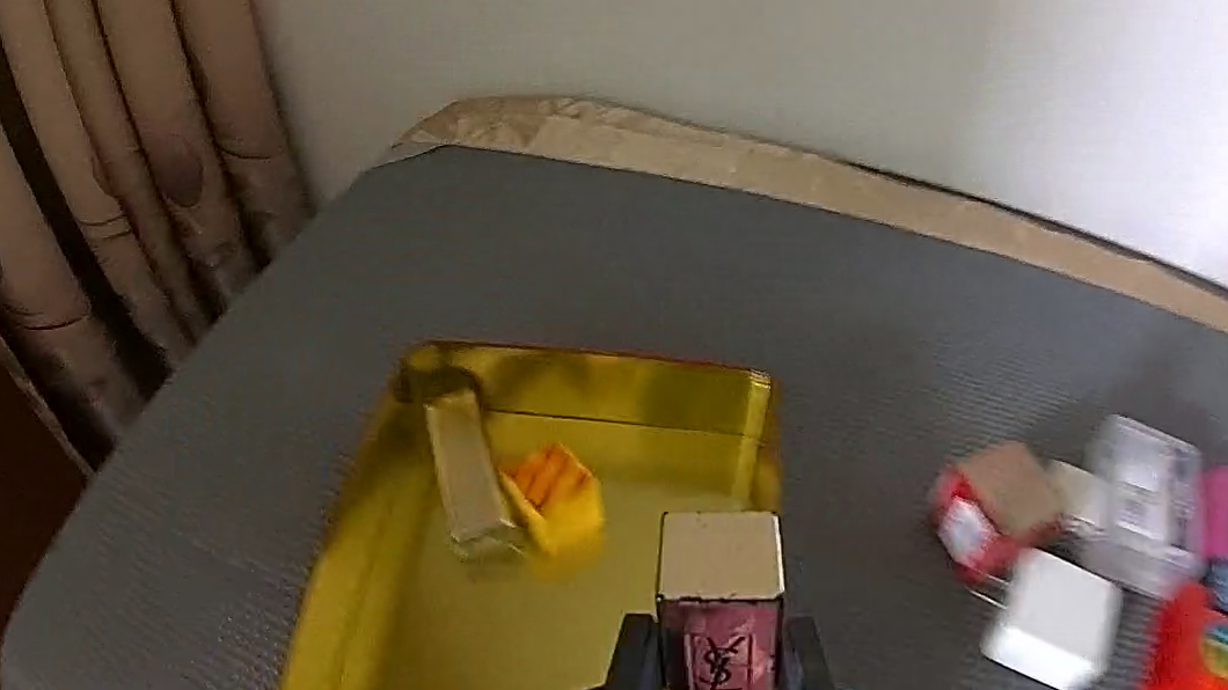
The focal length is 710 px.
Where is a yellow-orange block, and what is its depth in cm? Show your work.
Position in the image: (555, 504)
Edges: (533, 451), (583, 549)
Span in pixels = √((583 − 533)² + (549 − 451)²) = 110 px
Actual span ≈ 4.9 cm
Distance = focal length × actual span ÷ span in pixels = 710 × 4.9 ÷ 110 = 31.6 cm
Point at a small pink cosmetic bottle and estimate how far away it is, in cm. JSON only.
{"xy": [722, 557], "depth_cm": 11.7}
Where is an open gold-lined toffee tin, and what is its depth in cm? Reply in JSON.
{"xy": [382, 629], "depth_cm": 28.0}
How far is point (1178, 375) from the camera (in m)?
0.46
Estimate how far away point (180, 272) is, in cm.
56.6
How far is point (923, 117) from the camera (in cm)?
50.0
